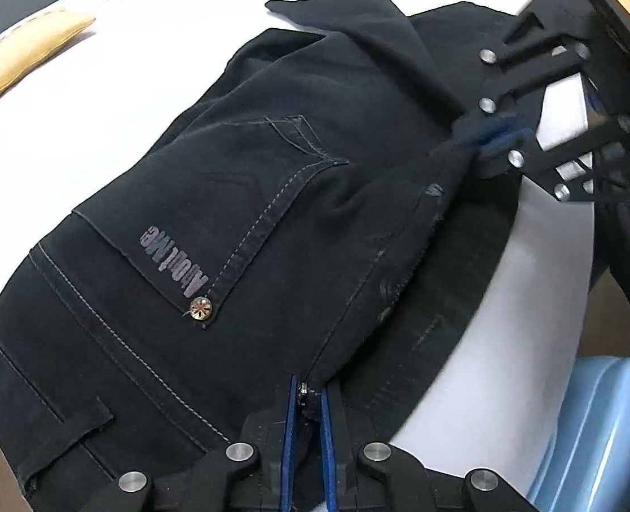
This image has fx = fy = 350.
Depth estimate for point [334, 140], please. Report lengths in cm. 20.6
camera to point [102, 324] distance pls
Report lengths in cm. 15.3
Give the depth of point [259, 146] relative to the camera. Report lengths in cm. 19.6
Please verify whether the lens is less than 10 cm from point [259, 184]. No.
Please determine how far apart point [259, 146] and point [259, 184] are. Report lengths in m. 0.028
